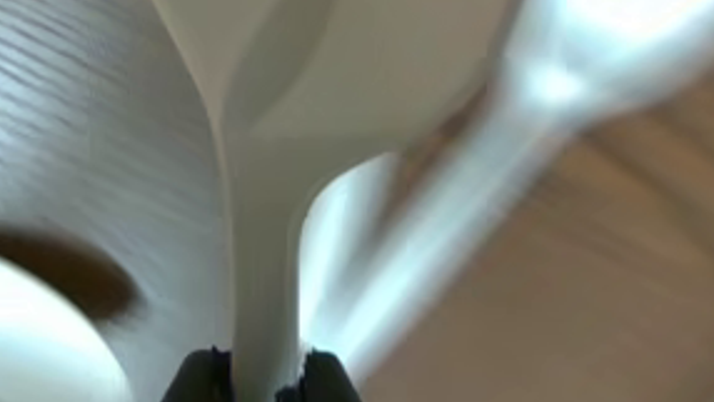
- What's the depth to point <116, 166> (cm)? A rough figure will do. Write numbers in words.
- Nineteen centimetres.
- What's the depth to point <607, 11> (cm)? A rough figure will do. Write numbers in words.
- Eighteen centimetres.
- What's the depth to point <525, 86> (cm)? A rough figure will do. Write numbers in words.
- Nineteen centimetres.
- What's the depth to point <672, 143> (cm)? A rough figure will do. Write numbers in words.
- Twenty-two centimetres.
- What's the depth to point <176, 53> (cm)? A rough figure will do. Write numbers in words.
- Eighteen centimetres.
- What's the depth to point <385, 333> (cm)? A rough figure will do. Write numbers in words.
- Twenty-three centimetres.
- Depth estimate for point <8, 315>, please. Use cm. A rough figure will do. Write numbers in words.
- Twenty-one centimetres.
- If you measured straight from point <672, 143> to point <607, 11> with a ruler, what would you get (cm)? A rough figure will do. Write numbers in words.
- Five centimetres.
